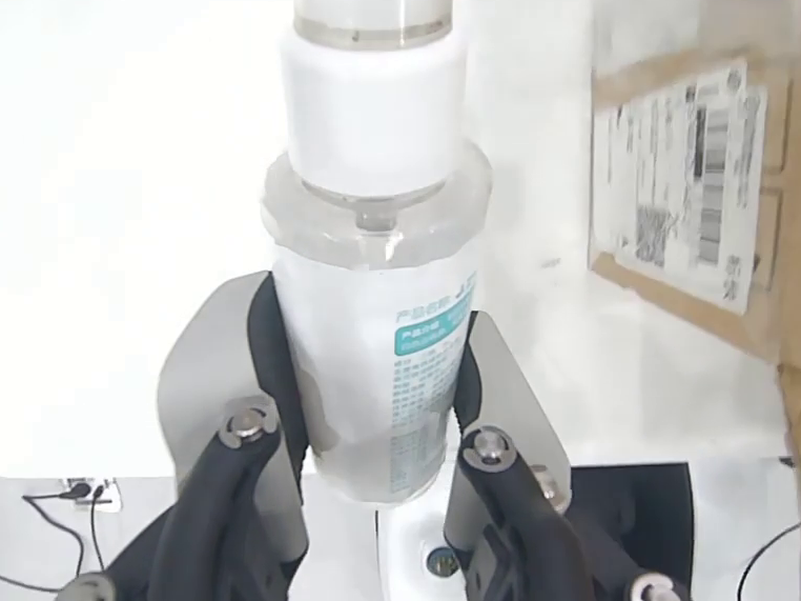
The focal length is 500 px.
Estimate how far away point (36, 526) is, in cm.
110.2
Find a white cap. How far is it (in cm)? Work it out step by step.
Position in the image: (373, 122)
Edge pixels: (288, 115), (462, 111)
Size in the image = sqrt((462 - 288)^2 + (115 - 111)^2) = 174 px
Real size ≈ 2.5 cm
Distance = focal length * real size / size in the image = 500 * 2.5 / 174 = 7.2 cm
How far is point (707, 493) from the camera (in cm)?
69.7
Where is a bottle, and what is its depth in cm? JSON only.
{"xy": [377, 192], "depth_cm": 7.4}
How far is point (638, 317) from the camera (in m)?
0.324
